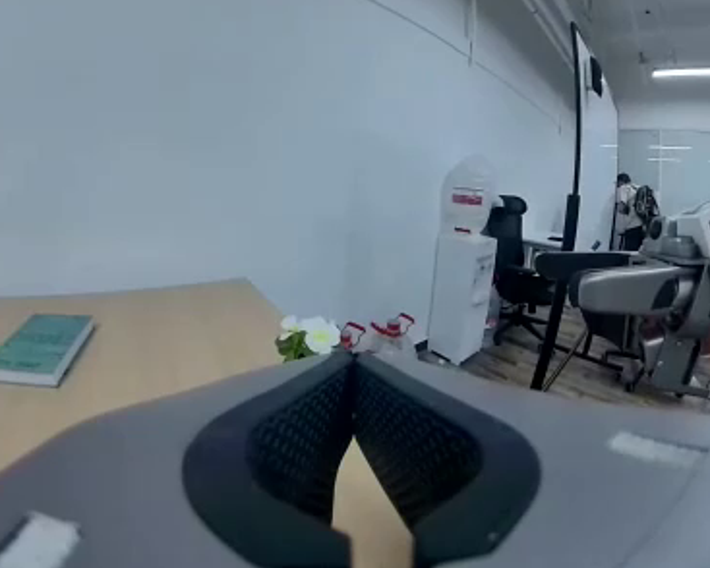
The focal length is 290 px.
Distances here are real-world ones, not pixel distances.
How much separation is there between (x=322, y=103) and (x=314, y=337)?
1044 millimetres

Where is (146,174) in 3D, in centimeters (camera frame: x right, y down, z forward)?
(-68.6, -32.8, 78.3)

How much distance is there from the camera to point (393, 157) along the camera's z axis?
1.412 m

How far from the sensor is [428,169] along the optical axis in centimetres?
160.5

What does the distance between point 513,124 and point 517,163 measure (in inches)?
14.11

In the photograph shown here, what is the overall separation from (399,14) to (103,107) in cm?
150.1

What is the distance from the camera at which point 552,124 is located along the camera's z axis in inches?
108.87

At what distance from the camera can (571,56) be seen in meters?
2.048

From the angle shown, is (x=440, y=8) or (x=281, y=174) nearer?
(x=281, y=174)

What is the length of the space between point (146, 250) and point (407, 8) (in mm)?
1776

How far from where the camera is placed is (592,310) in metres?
0.176

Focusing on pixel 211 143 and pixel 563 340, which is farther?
pixel 563 340

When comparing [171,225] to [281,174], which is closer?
[171,225]

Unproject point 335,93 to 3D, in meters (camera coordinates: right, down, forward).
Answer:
(-0.084, -0.828, 1.098)

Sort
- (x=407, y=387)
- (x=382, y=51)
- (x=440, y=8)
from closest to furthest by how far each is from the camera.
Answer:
(x=407, y=387) → (x=382, y=51) → (x=440, y=8)

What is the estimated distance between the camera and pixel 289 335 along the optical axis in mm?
485

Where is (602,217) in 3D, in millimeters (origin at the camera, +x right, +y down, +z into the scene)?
(1156, -255, 1106)

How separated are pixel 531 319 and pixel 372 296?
1.491 meters

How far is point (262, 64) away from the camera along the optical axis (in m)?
0.874

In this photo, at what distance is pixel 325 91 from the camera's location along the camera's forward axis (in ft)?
3.508

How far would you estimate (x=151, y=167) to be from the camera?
78.5 centimetres

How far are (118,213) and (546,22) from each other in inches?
128.08

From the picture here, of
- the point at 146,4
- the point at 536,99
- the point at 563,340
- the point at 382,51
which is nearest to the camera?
the point at 146,4
